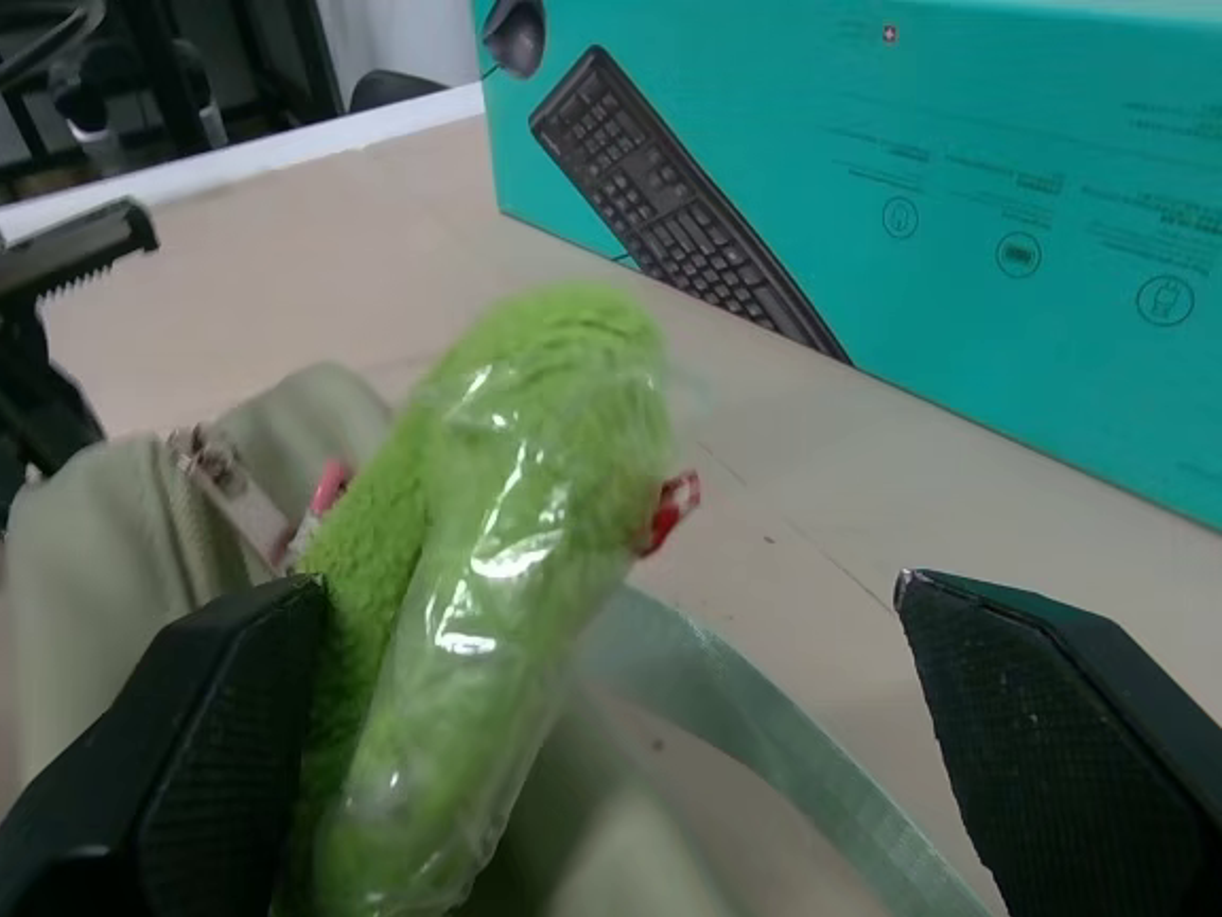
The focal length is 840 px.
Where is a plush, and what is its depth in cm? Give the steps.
Location: (503, 597)
Edge pixels: (298, 894), (612, 289)
Size in the image = sqrt((612 - 298)**2 + (894 - 289)**2) = 682 px
True size ~ 7.2 cm
Distance = focal length * true size / size in the image = 840 * 7.2 / 682 = 8.9 cm
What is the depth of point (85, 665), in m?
0.109
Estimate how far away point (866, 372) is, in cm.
37.5
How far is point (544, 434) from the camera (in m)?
0.085
